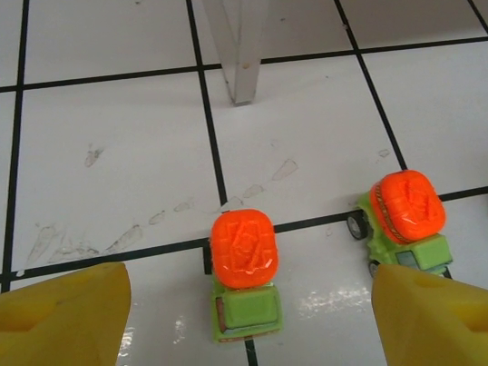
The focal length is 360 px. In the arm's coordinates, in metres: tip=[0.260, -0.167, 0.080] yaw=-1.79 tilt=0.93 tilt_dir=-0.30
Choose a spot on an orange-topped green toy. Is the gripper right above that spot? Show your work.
Orange-topped green toy: pixel (246, 281)
Going straight down, the gripper lands at: (237, 294)
Gap right in the image: about 0.003 m
Gap up in the image: about 0.005 m
Image right, in the arm's axes = (cos(yaw), sin(yaw)) = (cos(-1.79), sin(-1.79)) = (-0.217, -0.976)
Image up, in the arm's axes = (-sin(yaw), cos(yaw)) = (0.976, -0.217)
Move = gap right * image right + gap up * image up = 0.003 * (-0.217, -0.976) + 0.005 * (0.976, -0.217) = (0.004, -0.004) m
Goal = tip + move = (0.260, -0.167) + (0.004, -0.004) = (0.264, -0.171) m
Length of the move = sqrt(0.004^2 + (-0.004)^2) = 0.006 m
Lined up (within 0.02 m)? 0.006 < 0.02, so yes
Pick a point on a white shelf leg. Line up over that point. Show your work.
White shelf leg: pixel (248, 39)
Going straight down, the gripper lands at: (237, 294)
Gap right in the image: about 0.001 m
Gap up in the image: about 0.102 m
Image right, in the arm's axes = (cos(yaw), sin(yaw)) = (cos(-1.79), sin(-1.79)) = (-0.217, -0.976)
Image up, in the arm's axes = (-sin(yaw), cos(yaw)) = (0.976, -0.217)
Move = gap right * image right + gap up * image up = 0.001 * (-0.217, -0.976) + 0.102 * (0.976, -0.217) = (0.099, -0.023) m
Goal = tip + move = (0.260, -0.167) + (0.099, -0.023) = (0.359, -0.190) m
Length of the move = sqrt(0.099^2 + (-0.023)^2) = 0.102 m
Lined up to begin with (within 0.02 m)? 0.102 >= 0.02, so no
